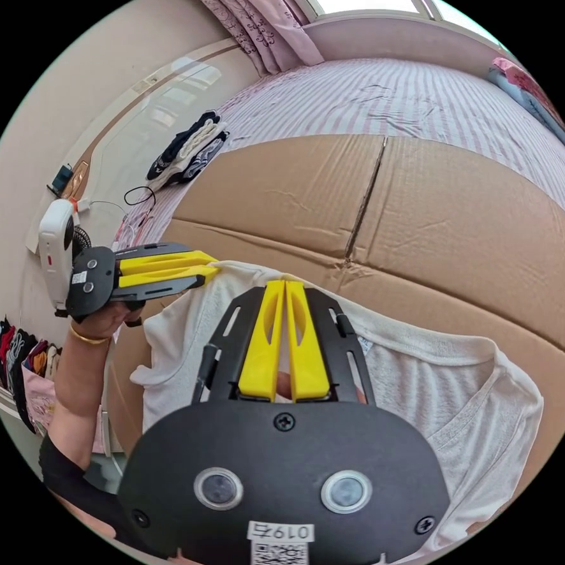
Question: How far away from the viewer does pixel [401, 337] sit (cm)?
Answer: 15.7 cm.

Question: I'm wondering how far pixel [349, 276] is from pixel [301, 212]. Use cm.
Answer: 13.3 cm.

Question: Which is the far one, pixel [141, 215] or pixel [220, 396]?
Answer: Pixel [141, 215].

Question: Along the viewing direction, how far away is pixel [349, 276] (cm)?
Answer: 21.3 cm.

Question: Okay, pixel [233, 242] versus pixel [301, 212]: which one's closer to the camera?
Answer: Pixel [301, 212].

